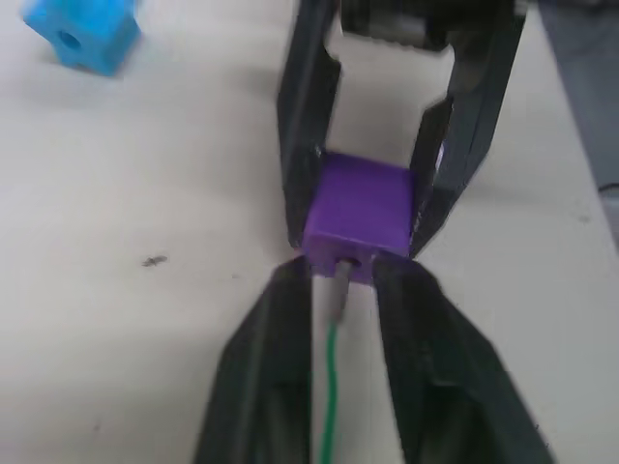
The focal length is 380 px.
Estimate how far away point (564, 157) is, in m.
0.159
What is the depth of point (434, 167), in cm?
10.0
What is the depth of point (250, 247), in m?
0.124
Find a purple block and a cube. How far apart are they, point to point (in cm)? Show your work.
Purple block: at (362, 208), depth ≈ 10.4 cm
Cube: at (91, 34), depth ≈ 13.2 cm
Difference across the image ≈ 11.0 cm
Depth difference = 13.2 − 10.4 = 2.8 cm
Straight-line distance = √(difference across the image² + depth difference²) = √(11.0² + 2.8²) = 11.4 cm
